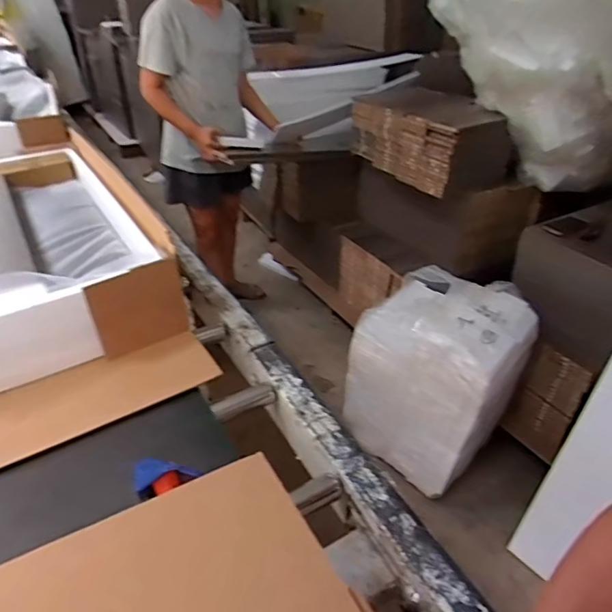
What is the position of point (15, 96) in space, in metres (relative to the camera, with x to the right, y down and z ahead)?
(-1.307, -0.941, 2.200)

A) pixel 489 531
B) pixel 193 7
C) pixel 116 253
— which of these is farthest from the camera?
pixel 193 7

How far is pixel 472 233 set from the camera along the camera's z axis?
1.745 m

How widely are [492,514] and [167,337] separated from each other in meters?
1.124

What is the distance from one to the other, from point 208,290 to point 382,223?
43.20 inches

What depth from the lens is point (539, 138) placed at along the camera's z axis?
1601 mm

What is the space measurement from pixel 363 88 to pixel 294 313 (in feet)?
3.516

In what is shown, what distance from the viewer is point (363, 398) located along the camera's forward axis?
59.21 inches

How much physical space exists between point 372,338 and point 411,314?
0.494 feet

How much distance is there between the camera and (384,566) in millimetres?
572

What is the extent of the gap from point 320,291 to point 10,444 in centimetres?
170.4

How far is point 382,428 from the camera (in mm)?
1490

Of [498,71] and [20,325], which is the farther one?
[498,71]

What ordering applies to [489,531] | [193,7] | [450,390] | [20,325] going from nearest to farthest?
[20,325]
[450,390]
[489,531]
[193,7]

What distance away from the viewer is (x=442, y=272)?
1427mm

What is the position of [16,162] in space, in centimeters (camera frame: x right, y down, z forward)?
(-76.2, -37.8, 128.6)

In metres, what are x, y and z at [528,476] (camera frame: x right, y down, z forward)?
(0.664, 0.509, 1.461)

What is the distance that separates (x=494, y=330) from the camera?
4.038ft

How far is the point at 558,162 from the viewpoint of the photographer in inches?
58.55

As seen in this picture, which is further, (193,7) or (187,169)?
(187,169)

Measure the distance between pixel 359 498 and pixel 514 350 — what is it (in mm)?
735

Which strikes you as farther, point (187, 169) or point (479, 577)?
point (187, 169)

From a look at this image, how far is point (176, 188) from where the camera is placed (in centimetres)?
186.9
